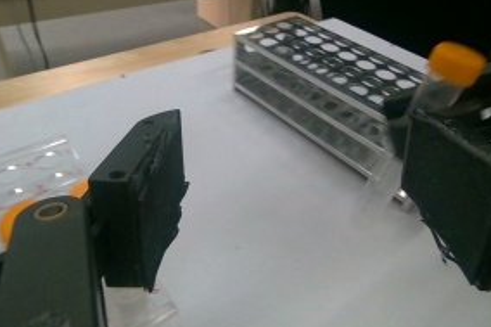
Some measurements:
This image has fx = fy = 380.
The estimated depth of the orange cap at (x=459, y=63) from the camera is 15.3 centimeters.
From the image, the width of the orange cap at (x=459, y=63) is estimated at 2.1 centimeters.
